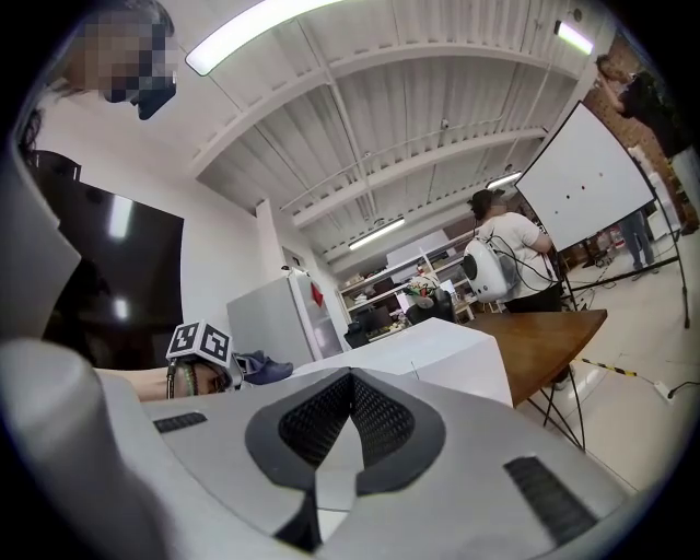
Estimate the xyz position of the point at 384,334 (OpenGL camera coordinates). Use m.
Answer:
(0.593, -0.958, -2.942)

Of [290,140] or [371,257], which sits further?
[371,257]

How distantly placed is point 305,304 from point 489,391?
86.1 cm

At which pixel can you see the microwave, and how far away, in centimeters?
(439, 356), 16.9 centimeters

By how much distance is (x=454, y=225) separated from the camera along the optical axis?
3.964 metres

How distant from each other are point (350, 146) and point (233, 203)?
1.502 metres

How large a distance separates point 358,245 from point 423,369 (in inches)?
120.77

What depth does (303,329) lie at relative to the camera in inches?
33.65

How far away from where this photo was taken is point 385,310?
3.108 metres

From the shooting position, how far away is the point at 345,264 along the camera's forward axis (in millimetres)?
4063

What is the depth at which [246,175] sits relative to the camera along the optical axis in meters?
1.461

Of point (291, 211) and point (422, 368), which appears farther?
point (291, 211)

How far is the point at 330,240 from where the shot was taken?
138.64 inches

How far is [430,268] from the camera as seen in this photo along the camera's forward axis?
10.594 ft

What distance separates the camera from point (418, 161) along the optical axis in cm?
203.5

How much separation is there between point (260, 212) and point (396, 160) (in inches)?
80.23

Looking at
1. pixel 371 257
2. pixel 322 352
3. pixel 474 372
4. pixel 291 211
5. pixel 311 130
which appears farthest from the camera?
pixel 371 257

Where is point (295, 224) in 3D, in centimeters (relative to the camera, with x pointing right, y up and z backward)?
(-86.3, 88.2, -236.9)
